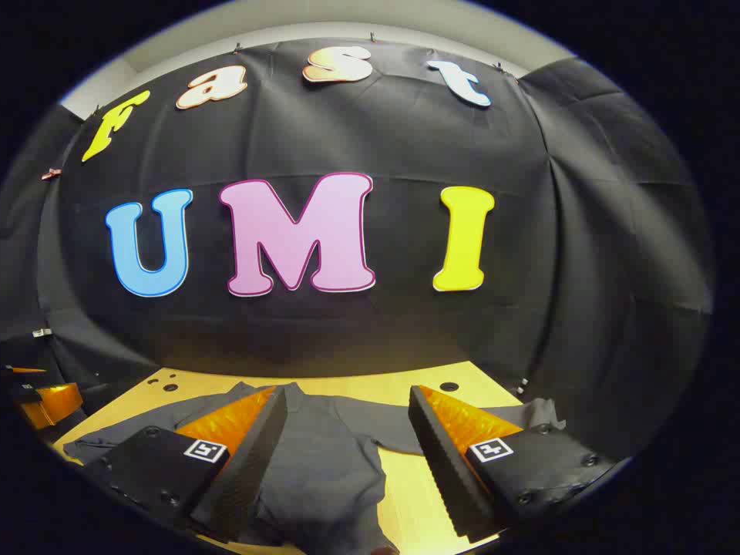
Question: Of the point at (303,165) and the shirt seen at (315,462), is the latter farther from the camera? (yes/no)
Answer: No

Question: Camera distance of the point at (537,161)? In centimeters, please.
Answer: It's roughly 61.4 centimeters from the lens.

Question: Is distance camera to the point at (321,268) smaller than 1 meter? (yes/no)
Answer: Yes

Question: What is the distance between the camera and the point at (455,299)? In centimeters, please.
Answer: Around 63.5 centimeters.

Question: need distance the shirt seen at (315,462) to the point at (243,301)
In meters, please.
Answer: It's about 0.439 meters.

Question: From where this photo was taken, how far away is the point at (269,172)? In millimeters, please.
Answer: 480 millimeters.

